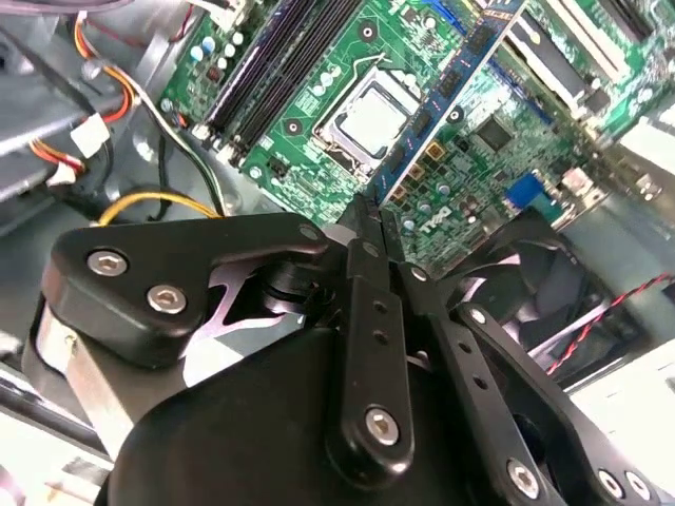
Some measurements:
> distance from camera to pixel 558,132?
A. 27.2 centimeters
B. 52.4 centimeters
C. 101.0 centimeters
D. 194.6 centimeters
A. 27.2 centimeters
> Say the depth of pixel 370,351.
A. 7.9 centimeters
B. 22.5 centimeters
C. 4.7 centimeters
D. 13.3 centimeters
A. 7.9 centimeters
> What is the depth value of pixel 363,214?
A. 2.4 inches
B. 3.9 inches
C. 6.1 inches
C. 6.1 inches
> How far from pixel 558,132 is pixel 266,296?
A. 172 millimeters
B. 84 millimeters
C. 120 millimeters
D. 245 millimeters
D. 245 millimeters
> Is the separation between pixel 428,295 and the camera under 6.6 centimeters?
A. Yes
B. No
B. No
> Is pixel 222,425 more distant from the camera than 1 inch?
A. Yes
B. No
A. Yes
